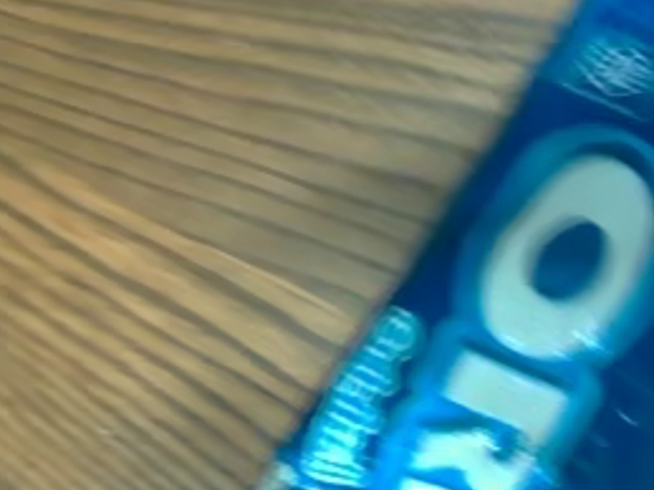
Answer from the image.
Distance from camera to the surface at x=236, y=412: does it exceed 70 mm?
yes

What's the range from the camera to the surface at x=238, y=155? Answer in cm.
17.2 cm

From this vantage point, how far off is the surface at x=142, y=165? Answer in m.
0.179 m

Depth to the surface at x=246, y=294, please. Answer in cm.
17.1 cm

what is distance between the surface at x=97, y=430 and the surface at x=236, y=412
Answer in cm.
3.4 cm

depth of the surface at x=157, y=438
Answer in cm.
17.5 cm

